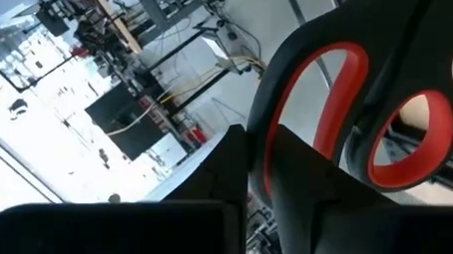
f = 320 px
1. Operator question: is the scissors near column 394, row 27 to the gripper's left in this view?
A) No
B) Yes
A)
